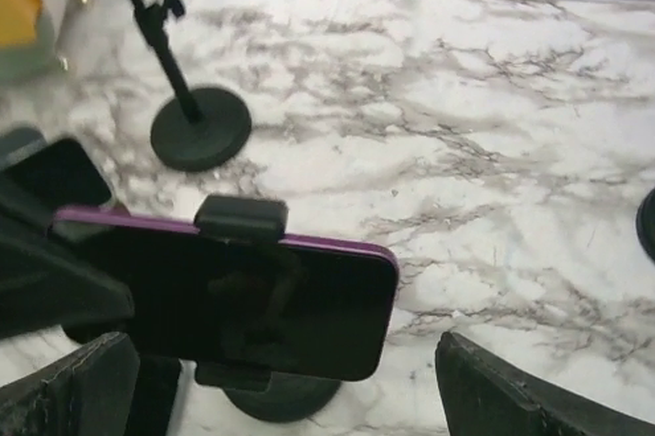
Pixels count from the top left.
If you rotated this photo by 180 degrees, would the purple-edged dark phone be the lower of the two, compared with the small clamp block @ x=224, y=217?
no
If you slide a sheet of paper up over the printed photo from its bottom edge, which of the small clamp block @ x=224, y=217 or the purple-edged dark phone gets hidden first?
the purple-edged dark phone
